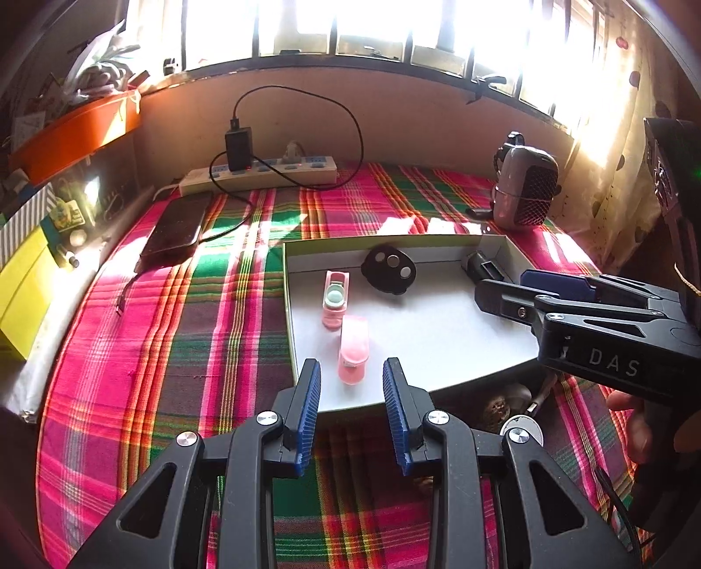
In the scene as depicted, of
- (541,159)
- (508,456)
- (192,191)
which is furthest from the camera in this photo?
(192,191)

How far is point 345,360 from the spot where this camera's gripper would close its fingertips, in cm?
2.5

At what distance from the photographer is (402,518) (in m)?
0.113

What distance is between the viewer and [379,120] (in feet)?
1.402

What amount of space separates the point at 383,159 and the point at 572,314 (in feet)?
1.624

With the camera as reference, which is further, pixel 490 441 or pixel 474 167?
pixel 474 167

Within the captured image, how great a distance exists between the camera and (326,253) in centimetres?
23.1

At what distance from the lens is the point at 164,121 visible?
1.087ft

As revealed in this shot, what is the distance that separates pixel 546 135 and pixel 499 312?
0.675m

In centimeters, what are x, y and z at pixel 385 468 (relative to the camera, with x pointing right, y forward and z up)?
(2.0, 13.5, -10.0)

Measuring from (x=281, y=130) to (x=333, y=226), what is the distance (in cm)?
27.2

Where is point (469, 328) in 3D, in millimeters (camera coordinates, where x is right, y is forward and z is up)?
(100, 211, -26)

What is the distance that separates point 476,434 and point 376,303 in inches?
6.18

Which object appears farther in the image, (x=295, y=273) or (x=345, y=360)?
(x=295, y=273)

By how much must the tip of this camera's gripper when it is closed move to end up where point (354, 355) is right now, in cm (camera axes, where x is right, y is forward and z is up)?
(0.2, 2.8, 0.0)

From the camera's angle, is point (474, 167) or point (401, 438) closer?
point (401, 438)

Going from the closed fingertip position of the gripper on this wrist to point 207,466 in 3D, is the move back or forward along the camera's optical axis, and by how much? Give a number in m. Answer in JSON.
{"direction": "back", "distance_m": 0.070}

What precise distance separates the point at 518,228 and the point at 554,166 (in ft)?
0.392

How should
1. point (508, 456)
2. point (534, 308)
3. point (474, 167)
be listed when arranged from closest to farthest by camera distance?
point (508, 456), point (534, 308), point (474, 167)

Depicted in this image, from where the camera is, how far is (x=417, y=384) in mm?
174

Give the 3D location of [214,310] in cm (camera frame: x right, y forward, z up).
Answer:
(-11.3, 20.5, -1.1)

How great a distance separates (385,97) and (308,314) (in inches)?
17.10

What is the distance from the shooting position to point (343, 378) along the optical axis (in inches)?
6.49

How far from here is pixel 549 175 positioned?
28.1 cm

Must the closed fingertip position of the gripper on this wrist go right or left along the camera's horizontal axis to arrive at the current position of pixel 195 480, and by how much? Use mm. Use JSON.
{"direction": "left", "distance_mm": 42}

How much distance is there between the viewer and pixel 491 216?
1.203 ft

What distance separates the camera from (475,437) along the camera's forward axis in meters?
0.070
